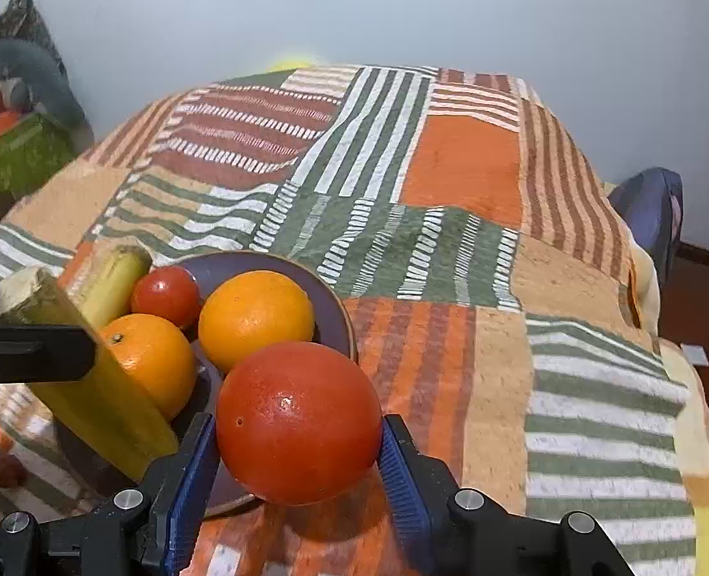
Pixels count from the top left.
In this image, the dark purple plate at (332,303) is behind the large red fruit at (298,420) by roughly 6 inches.
The distance between the lens and the surface at (83,420) is 4 inches.
The distance from the camera to the surface at (117,130) comes out to 16 inches.
The depth of the surface at (211,12) is 37 inches.
